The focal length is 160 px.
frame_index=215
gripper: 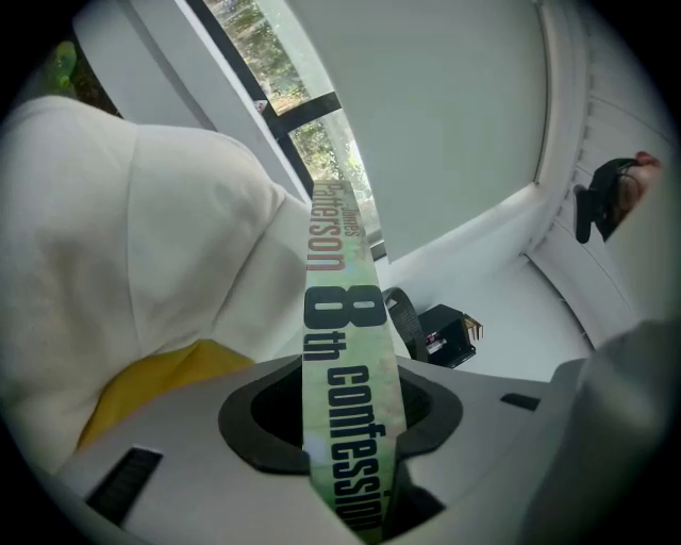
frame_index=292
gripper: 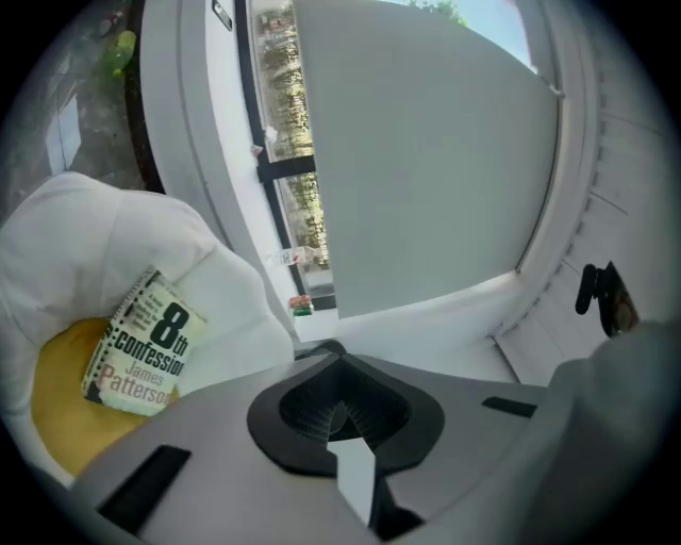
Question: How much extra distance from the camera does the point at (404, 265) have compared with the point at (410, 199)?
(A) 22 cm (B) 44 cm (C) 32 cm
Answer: A

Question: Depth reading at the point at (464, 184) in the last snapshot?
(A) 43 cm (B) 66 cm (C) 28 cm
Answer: B

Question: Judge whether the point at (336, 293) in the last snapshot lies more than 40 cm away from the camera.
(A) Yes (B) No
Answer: A

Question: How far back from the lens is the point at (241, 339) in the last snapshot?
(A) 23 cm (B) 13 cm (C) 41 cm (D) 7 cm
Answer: C

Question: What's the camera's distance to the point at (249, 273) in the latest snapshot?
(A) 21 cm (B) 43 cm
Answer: B

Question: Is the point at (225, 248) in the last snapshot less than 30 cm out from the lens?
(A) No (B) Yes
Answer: A

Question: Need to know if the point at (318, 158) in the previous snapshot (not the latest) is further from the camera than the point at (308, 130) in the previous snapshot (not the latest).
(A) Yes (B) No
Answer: A

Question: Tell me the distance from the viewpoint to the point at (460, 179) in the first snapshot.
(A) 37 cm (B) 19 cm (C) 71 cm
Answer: C

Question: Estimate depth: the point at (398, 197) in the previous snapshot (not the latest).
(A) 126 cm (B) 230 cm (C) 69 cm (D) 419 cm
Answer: C

